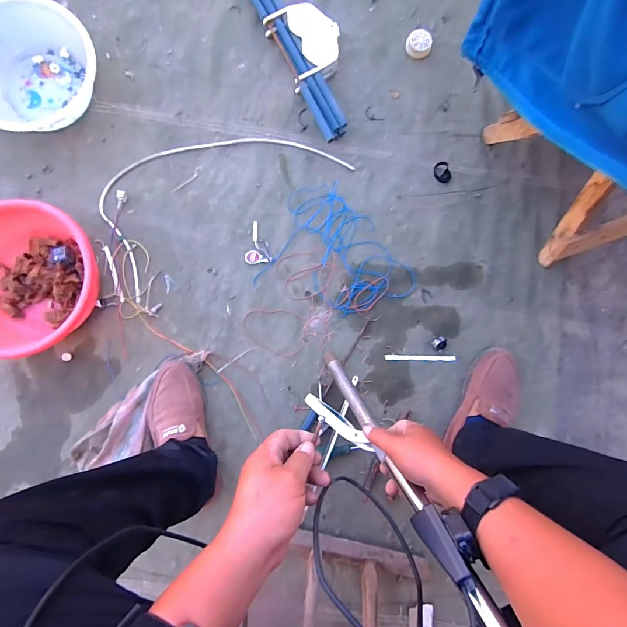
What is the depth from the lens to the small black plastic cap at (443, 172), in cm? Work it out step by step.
Opposite edges: (442, 161), (442, 183)
Real span across the line of sight ≈ 4.5 cm
Apparent span = 183 − 161 = 22 px
Focal length ≈ 370 px
Depth = focal length × real span ÷ apparent span = 370 × 4.5 ÷ 22 = 75.7 cm
